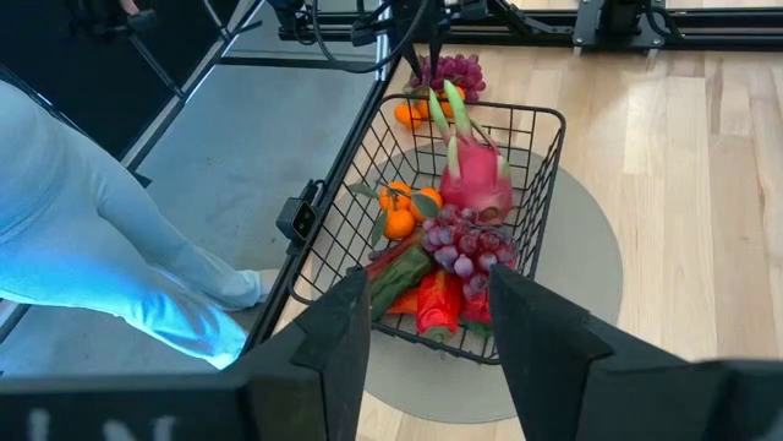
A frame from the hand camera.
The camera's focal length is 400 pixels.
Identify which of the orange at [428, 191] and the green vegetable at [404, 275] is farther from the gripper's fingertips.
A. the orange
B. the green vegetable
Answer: A. the orange
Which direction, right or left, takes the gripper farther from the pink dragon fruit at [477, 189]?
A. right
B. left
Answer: B. left
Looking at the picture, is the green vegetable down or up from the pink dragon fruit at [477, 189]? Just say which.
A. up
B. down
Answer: B. down
